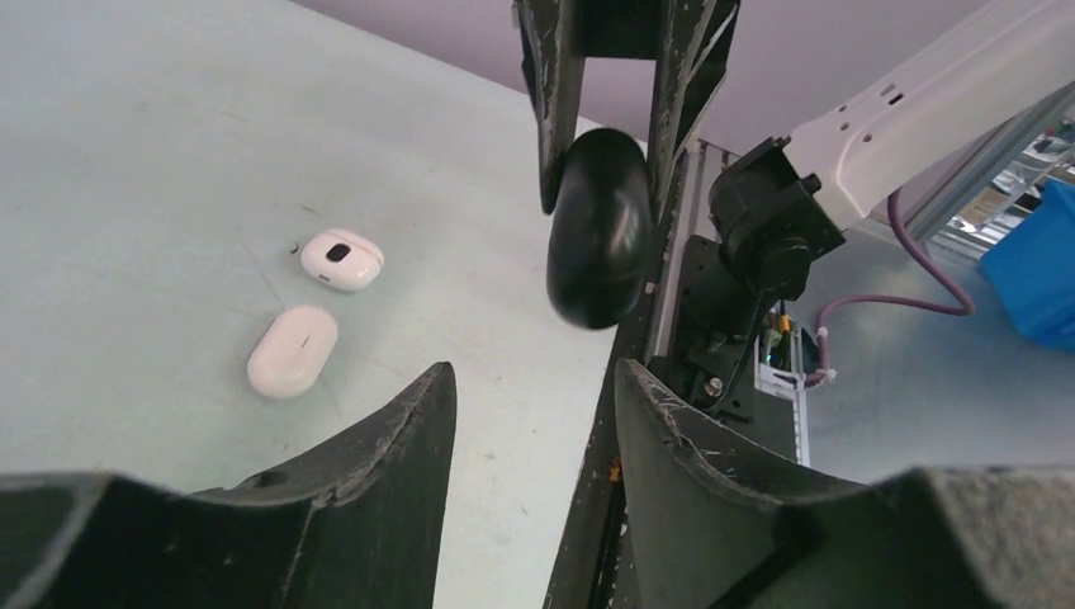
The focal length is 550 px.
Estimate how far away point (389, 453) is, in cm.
8.5
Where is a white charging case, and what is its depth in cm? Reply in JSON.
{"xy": [341, 256], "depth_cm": 38.5}
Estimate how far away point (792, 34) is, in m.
0.589
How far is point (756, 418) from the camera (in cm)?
40.9
